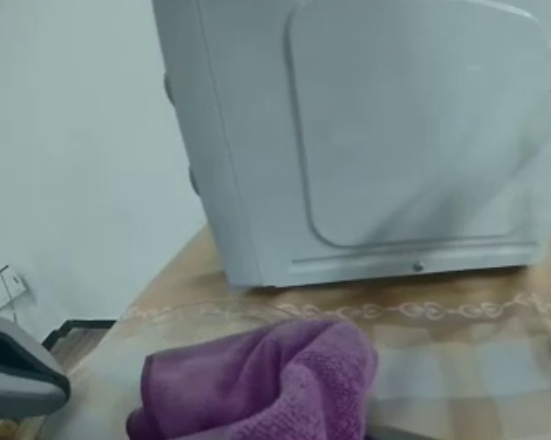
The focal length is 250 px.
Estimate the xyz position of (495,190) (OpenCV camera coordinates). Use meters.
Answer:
(0.156, -0.033, 0.148)

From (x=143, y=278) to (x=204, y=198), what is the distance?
129.1 centimetres

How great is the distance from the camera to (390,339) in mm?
144

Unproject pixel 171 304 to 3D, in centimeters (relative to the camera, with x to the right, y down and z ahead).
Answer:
(-11.0, 8.2, 24.3)

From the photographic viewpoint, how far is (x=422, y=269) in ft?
0.593

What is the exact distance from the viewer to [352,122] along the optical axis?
0.152 metres

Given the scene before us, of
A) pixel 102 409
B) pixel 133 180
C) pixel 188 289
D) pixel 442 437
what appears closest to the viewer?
pixel 442 437

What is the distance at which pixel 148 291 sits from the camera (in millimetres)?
282

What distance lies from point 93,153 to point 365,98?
4.053 feet

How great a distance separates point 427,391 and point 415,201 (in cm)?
12.5

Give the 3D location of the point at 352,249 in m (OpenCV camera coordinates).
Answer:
(0.058, 0.021, 0.184)

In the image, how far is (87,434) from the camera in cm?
11.1

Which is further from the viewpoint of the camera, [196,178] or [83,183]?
[83,183]

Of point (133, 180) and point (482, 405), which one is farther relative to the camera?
point (133, 180)

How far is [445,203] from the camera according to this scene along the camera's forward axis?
0.159 metres

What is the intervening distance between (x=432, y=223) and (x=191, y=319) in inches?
8.49

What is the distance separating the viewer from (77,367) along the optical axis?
0.179 meters

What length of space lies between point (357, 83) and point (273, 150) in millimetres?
64

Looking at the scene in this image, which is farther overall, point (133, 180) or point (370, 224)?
point (133, 180)

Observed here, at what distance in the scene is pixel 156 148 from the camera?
3.205 feet

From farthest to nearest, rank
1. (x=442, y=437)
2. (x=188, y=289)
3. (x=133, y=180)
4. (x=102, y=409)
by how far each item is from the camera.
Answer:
(x=133, y=180) → (x=188, y=289) → (x=102, y=409) → (x=442, y=437)

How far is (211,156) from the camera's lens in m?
0.173

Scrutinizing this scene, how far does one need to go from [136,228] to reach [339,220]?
3.877 feet
